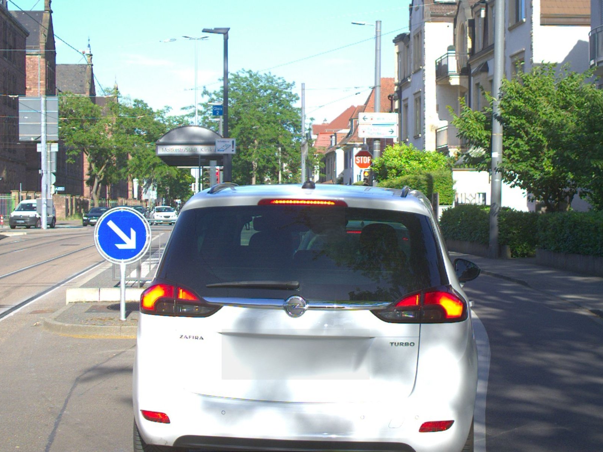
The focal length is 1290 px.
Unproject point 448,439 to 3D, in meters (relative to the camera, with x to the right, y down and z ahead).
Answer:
(0.71, 1.03, 6.28)

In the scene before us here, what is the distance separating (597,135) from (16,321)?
56.3 feet

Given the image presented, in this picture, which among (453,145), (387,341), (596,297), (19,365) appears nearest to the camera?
(387,341)

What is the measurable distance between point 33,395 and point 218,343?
14.6 feet

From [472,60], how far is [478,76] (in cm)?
251

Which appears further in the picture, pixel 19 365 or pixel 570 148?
pixel 570 148

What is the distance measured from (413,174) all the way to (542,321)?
40.1 m

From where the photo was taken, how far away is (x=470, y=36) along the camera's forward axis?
6625cm

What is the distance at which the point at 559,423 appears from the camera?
9.42 meters

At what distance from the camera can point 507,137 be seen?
114ft

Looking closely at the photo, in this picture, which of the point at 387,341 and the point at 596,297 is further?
the point at 596,297

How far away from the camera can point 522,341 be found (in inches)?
586

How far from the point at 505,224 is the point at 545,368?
22342mm

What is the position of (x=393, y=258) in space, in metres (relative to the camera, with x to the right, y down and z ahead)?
(0.44, 0.15, 6.27)

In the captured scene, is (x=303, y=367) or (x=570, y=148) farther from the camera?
(x=570, y=148)

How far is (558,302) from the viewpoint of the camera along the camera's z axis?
2116cm

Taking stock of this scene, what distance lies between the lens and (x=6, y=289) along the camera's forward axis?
22.3m

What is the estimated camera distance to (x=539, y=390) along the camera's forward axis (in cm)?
1118

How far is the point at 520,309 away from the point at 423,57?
52664mm

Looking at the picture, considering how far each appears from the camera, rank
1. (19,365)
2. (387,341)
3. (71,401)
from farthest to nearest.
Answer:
(19,365), (71,401), (387,341)

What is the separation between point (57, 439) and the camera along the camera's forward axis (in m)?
8.30

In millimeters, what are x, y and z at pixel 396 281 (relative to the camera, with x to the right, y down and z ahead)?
(457, 263, 6209)

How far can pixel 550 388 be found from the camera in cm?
1133
